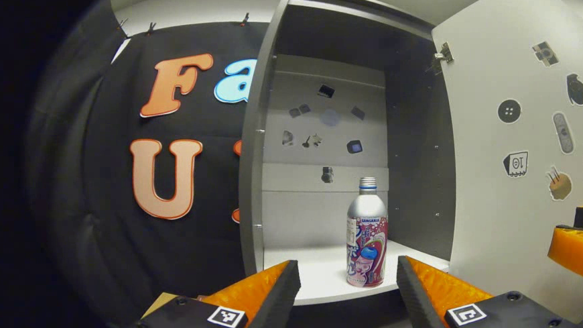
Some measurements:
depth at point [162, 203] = 63.7 centimetres.
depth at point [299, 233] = 50.9 centimetres.
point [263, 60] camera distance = 26.4 centimetres.
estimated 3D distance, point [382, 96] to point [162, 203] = 83.0 centimetres.
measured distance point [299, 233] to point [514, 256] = 46.2 centimetres.
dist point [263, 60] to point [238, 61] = 60.0 centimetres.
